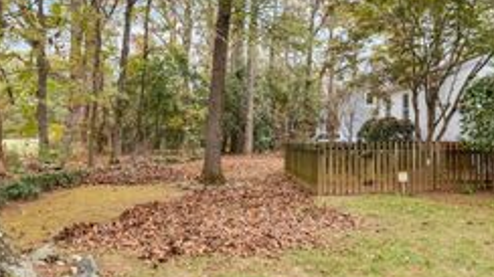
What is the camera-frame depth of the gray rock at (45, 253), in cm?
459.8
